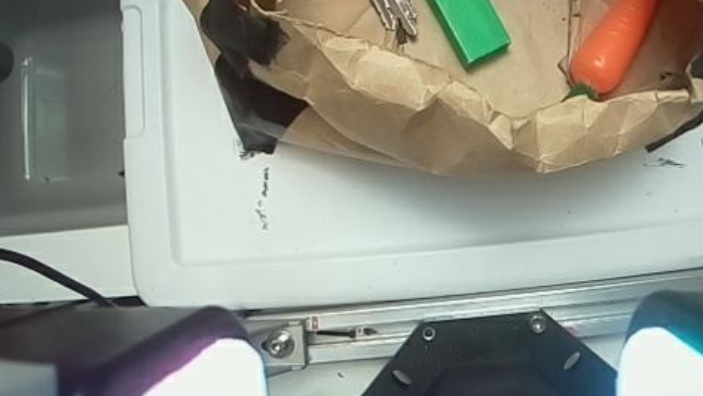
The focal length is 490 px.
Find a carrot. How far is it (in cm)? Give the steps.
Position in the image: (621, 27)
Edge pixels: (608, 13), (644, 35)
Apparent size = sqrt((644 - 608)**2 + (35 - 13)**2) = 42 px
Actual size ~ 2.3 cm
Distance from the camera = focal length * actual size / apparent size = 490 * 2.3 / 42 = 26.8 cm
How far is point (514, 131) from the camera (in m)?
0.178
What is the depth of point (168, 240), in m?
0.295
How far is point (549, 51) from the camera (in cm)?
29.5
